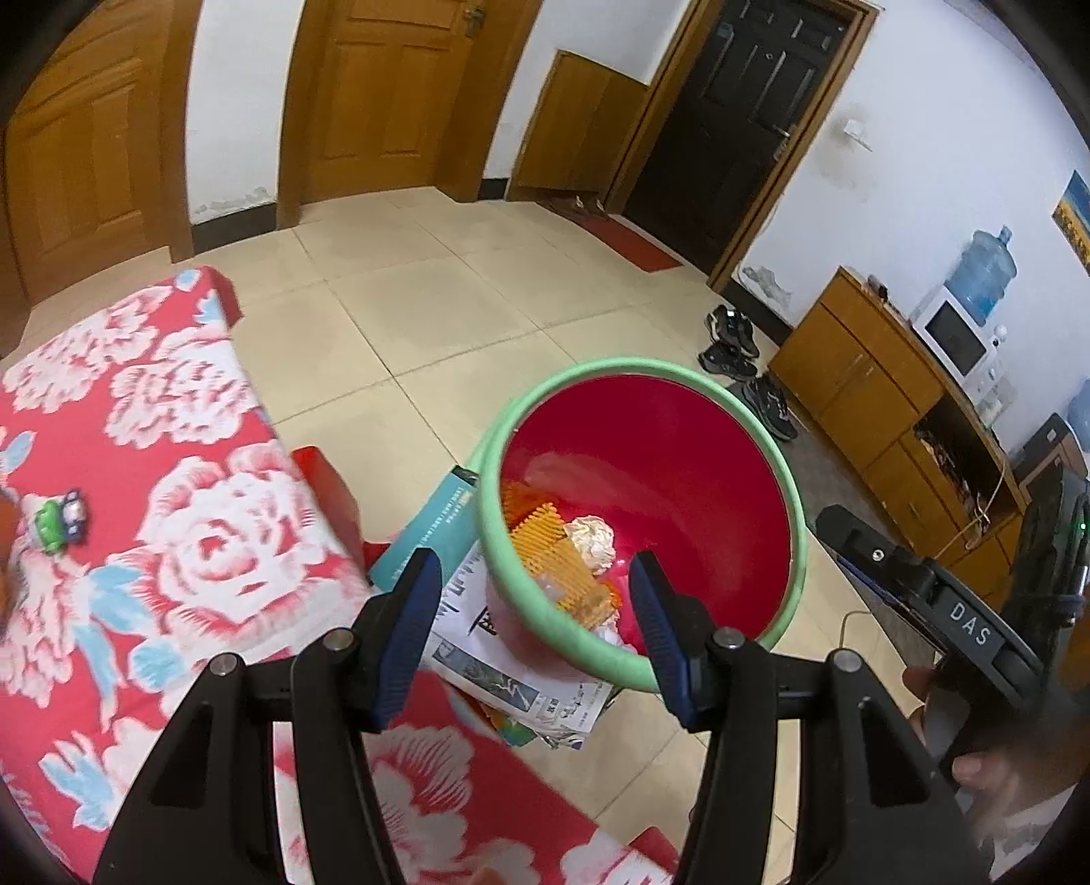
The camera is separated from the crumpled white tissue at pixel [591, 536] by 465 mm.
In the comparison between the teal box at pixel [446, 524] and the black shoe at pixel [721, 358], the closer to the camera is the teal box.
